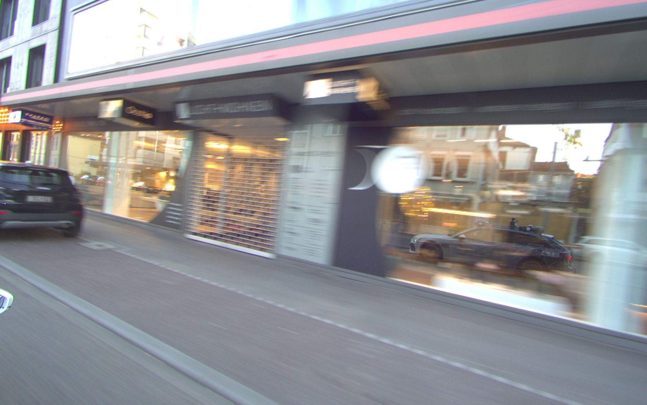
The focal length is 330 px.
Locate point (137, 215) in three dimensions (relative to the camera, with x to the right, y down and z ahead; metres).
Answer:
(-7.81, 0.15, 13.85)

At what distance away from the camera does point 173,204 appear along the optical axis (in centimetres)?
949

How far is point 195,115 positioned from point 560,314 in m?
8.41

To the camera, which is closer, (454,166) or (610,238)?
(610,238)

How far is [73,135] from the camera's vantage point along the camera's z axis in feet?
45.7

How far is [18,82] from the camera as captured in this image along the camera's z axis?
51.2ft

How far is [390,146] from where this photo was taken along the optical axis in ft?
20.7

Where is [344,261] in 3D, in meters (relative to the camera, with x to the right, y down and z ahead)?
(0.39, 0.96, 6.60)

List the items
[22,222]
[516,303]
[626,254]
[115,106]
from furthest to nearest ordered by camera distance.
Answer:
[115,106]
[22,222]
[516,303]
[626,254]

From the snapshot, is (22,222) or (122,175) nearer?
(22,222)

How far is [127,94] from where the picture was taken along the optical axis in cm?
827

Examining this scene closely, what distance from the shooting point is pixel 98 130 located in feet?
39.4

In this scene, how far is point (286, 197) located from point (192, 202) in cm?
337

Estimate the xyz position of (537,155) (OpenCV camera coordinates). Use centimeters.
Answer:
(477, -121, 748)

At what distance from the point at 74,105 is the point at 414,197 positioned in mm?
10959

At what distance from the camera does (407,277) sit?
7.30 metres

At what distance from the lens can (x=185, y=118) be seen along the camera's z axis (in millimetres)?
8486

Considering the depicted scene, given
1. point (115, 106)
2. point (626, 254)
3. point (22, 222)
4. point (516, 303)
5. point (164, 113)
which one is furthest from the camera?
point (164, 113)

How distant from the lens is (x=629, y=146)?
463cm

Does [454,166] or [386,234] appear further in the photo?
[386,234]

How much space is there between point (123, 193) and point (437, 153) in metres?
10.8

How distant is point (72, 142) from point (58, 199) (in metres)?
8.99

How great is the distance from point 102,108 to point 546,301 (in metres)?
11.0
